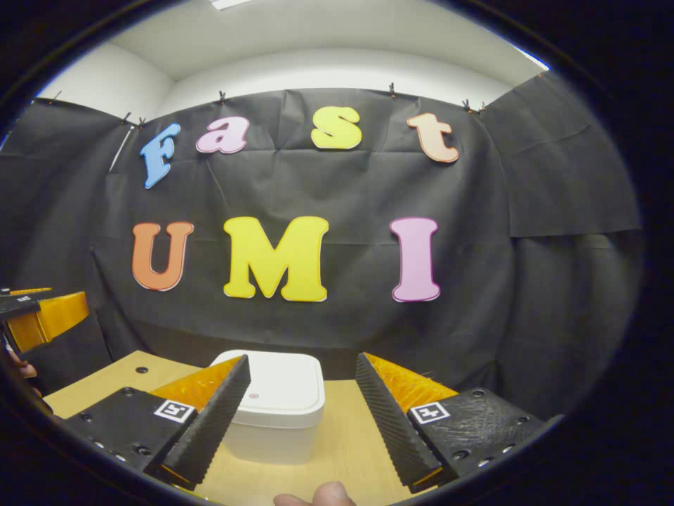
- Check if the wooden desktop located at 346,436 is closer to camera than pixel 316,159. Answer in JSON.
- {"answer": true}
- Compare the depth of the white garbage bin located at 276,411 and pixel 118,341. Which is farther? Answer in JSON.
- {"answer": "pixel 118,341"}
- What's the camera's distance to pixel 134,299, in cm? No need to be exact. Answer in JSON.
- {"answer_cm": 63}
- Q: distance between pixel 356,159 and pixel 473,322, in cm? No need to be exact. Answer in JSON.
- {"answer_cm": 79}
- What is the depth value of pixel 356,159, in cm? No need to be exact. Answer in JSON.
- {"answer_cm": 76}
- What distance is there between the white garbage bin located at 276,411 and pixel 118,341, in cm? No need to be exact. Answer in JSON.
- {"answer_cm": 97}
